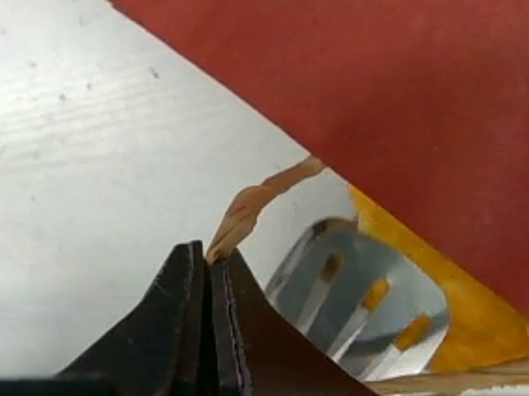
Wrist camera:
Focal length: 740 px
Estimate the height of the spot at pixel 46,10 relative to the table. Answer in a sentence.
Relative to the table, the height of the spot at pixel 46,10 is 0.000m.
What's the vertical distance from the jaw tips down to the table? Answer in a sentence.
The tool tip's height over the table is 0.157m.
